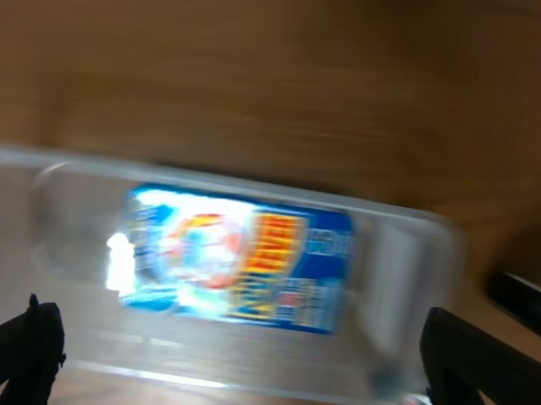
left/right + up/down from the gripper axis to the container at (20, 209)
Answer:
19.6 cm to the left, 6.9 cm down
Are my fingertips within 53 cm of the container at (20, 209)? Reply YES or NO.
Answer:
YES
